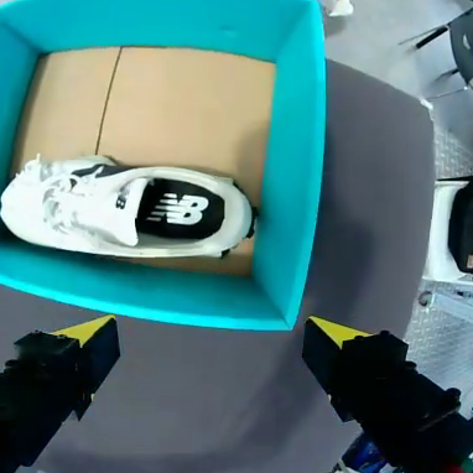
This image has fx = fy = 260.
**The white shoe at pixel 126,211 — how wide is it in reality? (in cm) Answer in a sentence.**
To grasp the white shoe at pixel 126,211, the gripper must open about 7.3 cm.

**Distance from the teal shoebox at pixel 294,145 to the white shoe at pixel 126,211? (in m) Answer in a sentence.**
The actual distance between the white shoe at pixel 126,211 and the teal shoebox at pixel 294,145 is close to 0.150 m.

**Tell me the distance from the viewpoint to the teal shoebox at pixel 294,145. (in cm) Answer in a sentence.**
The distance from the camera to the teal shoebox at pixel 294,145 is 21.3 cm.

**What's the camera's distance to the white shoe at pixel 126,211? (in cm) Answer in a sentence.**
The white shoe at pixel 126,211 sits 19.1 cm from the camera.

